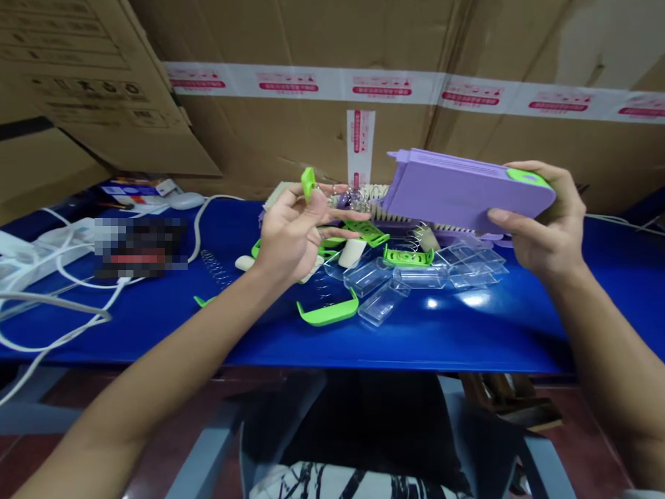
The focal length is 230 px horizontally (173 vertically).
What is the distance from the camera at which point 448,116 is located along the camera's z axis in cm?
32.4

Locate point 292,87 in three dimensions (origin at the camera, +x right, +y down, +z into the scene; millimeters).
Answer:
(-55, -307, 341)

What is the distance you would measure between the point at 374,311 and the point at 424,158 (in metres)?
0.251

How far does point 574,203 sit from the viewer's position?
0.177 m

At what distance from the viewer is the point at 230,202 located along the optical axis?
54.8 centimetres

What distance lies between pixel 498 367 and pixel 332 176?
50.5cm

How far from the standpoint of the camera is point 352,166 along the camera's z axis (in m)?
0.443

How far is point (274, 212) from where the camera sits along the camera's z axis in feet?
0.803

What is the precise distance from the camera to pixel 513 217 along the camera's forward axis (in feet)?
0.603

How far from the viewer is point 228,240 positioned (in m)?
0.453

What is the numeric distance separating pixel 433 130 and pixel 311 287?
0.383m

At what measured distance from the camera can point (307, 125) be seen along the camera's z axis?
0.389 meters

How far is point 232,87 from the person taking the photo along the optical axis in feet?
1.158

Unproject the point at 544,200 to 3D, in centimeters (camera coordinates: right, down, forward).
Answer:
(18.1, -5.6, 17.2)

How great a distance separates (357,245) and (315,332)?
16.7 centimetres

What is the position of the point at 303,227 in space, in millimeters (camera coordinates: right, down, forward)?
(-26, -28, 223)

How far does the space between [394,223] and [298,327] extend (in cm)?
26.6
